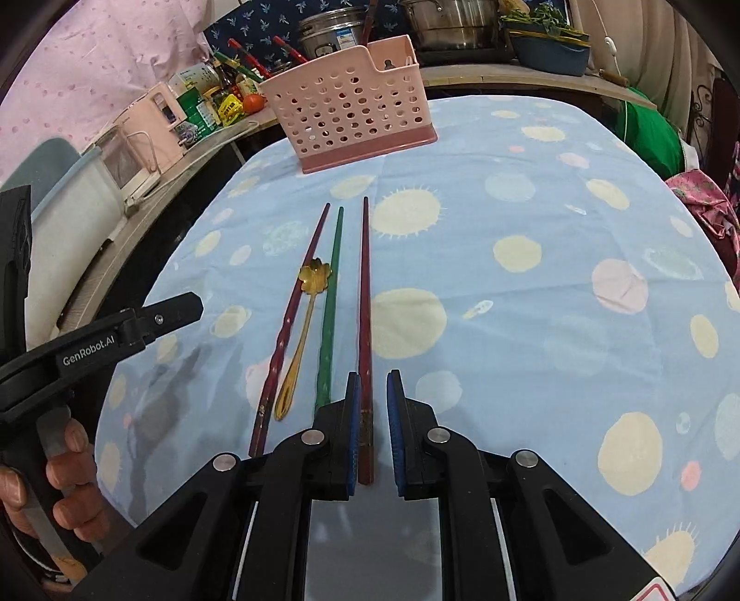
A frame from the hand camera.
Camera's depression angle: 50°
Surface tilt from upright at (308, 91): 1°
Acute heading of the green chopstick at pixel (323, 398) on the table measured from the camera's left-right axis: 90°
